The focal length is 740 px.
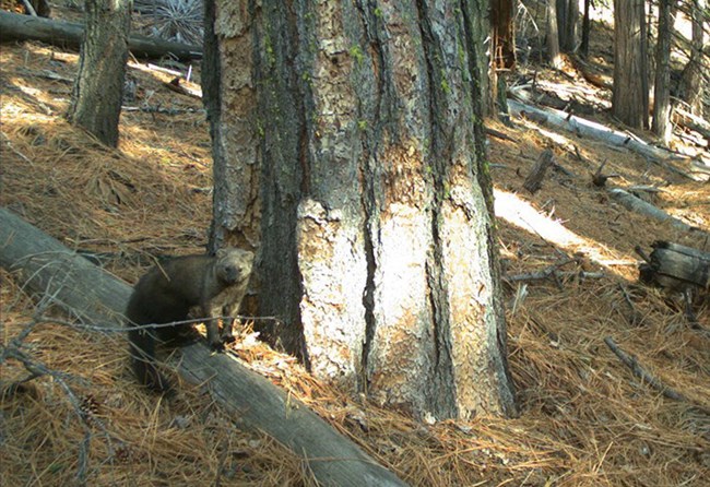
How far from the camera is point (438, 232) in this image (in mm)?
3443

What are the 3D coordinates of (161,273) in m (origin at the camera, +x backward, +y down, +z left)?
(-3.83, 0.16, 1.01)

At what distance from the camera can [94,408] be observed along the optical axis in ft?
10.5

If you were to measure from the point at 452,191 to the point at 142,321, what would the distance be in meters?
1.65

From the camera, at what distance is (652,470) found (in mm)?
3553

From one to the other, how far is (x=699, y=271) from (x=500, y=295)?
276cm

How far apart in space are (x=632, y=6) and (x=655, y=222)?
7939mm

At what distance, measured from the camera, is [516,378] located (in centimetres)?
403

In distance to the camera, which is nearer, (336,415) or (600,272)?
(336,415)

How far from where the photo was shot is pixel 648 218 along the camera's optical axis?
8977 millimetres

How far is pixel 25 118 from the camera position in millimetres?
6270

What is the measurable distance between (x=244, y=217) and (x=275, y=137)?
1.67 feet

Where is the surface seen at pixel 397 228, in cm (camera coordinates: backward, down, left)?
(-337, -7, -19)

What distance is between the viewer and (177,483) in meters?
2.95

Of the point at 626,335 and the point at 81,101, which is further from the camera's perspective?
the point at 81,101

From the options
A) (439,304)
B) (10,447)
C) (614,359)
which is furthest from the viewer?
(614,359)

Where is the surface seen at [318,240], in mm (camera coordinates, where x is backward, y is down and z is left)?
(-3381, -13, 168)

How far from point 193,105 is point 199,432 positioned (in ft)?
19.2

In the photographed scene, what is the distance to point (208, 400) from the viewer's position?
132 inches

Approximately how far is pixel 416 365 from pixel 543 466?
732 millimetres

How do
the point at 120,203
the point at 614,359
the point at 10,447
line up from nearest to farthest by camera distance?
1. the point at 10,447
2. the point at 614,359
3. the point at 120,203

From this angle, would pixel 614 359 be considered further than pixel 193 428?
Yes

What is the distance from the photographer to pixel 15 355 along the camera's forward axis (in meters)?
2.36
